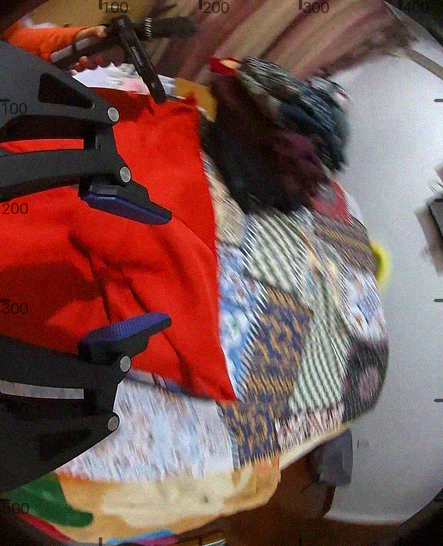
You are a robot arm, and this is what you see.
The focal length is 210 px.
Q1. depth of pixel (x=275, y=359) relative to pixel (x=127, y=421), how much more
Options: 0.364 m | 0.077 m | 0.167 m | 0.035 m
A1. 0.167 m

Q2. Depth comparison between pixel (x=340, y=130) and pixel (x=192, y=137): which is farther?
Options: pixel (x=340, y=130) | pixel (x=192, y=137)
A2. pixel (x=340, y=130)

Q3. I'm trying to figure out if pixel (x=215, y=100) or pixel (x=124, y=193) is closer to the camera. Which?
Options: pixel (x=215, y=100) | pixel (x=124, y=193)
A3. pixel (x=124, y=193)

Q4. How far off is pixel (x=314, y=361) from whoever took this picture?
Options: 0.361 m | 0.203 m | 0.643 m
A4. 0.361 m

